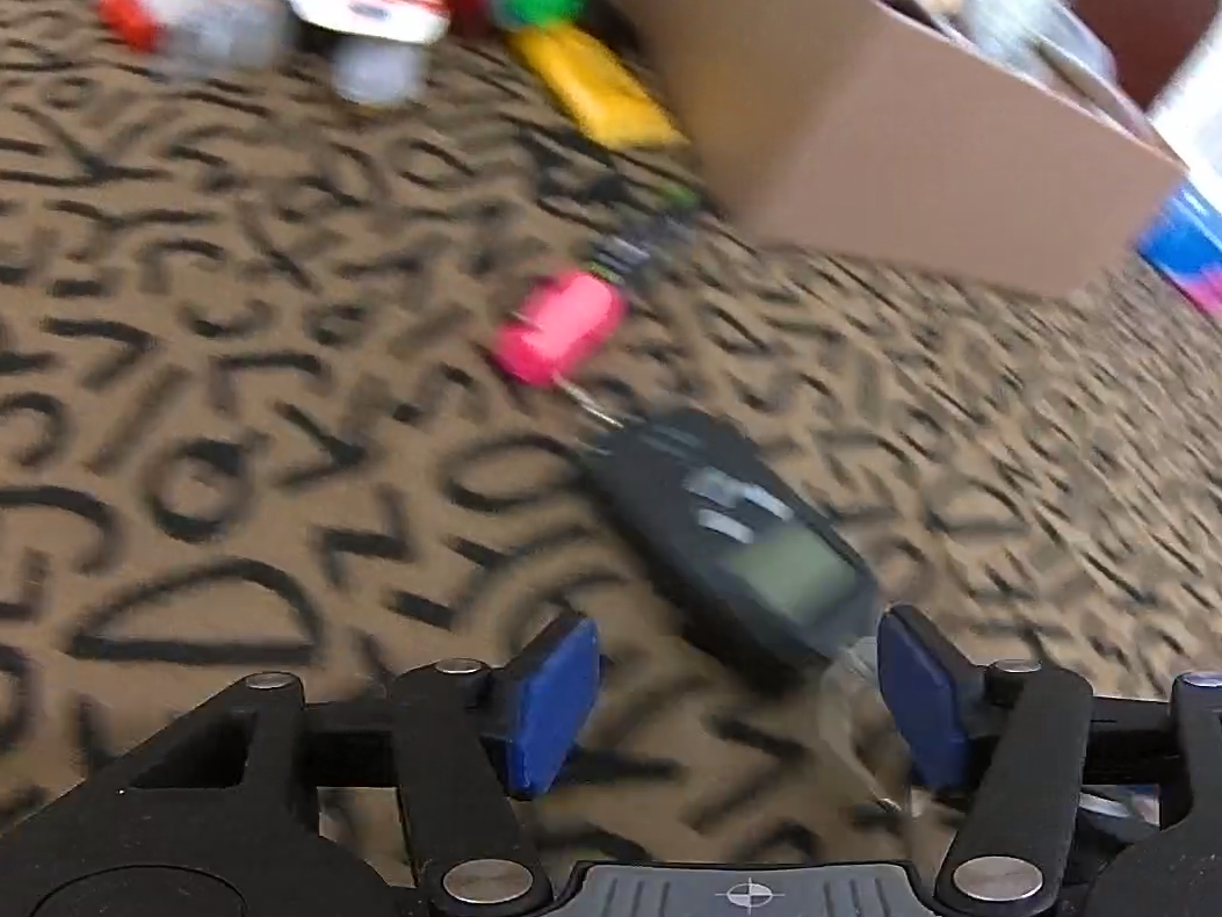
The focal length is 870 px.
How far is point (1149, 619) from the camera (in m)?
0.33
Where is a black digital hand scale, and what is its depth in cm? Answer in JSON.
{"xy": [744, 540], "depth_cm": 22.6}
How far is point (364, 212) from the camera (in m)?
0.27
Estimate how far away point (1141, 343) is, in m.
0.54
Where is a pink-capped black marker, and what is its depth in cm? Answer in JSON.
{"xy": [558, 325], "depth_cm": 26.2}
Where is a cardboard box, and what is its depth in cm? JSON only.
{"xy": [883, 122], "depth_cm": 34.2}
